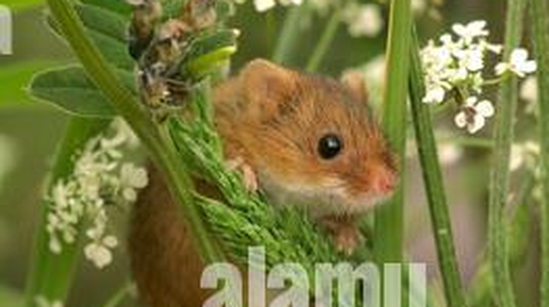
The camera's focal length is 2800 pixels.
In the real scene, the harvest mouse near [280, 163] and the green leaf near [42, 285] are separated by 5 centimeters, point to point.
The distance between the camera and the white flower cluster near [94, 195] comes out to 47 centimeters.
